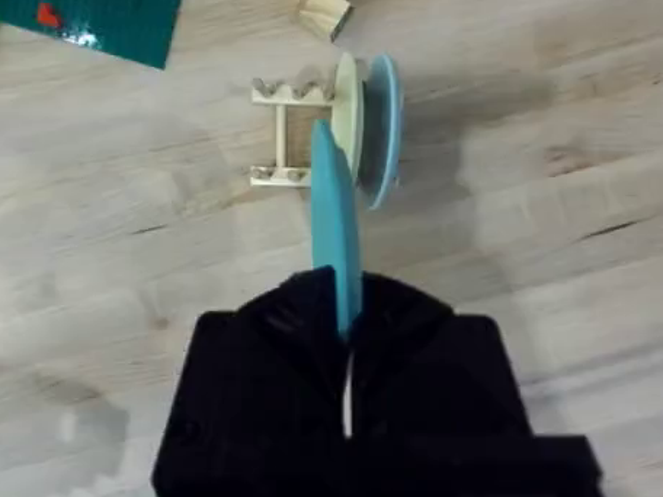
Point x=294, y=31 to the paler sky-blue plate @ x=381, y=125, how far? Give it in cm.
14.5

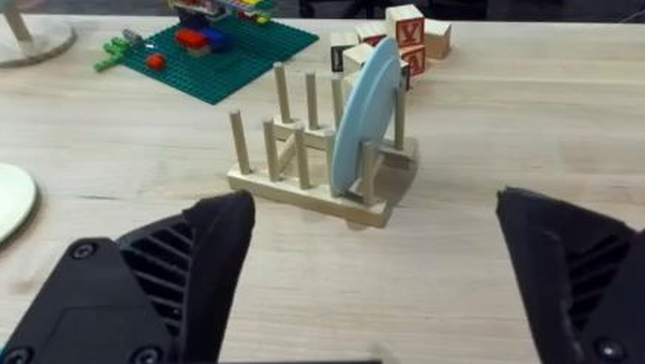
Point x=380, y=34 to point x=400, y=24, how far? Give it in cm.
3.9

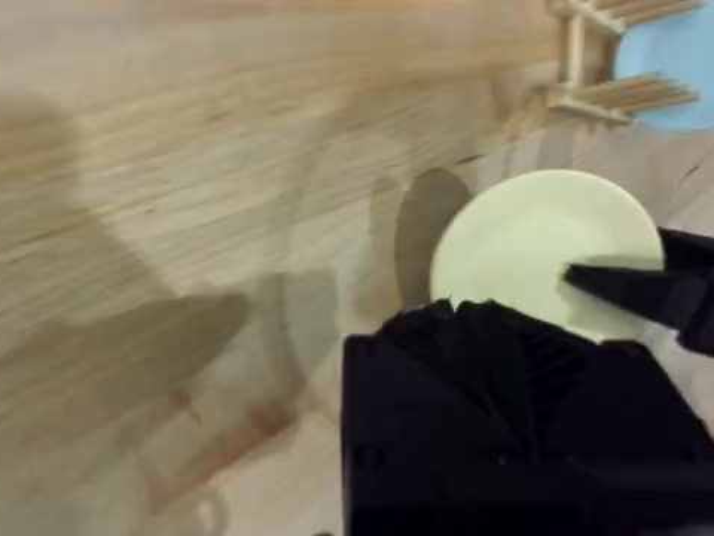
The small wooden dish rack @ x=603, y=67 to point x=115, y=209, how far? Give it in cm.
41.3

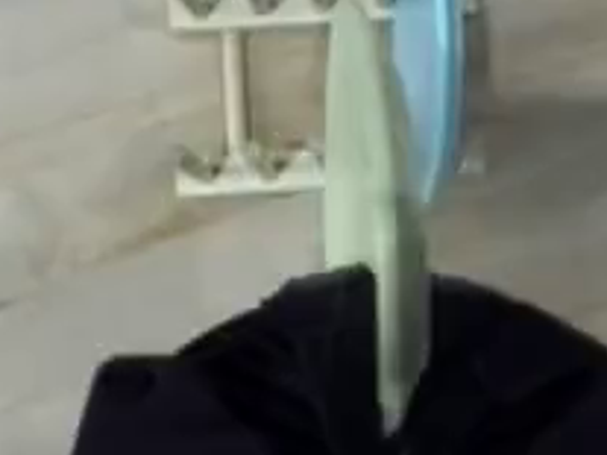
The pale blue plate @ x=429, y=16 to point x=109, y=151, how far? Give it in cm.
17.5

